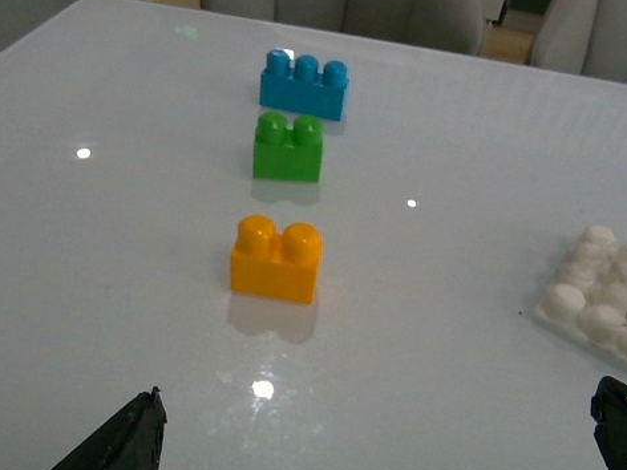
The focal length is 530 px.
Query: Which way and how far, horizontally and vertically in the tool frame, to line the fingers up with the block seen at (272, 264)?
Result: Left by 3.9cm; down by 11.2cm
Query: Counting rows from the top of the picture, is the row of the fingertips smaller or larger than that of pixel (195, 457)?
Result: Smaller
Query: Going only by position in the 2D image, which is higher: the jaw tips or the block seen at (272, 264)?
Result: The block seen at (272, 264)
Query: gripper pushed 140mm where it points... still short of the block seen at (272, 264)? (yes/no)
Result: Yes
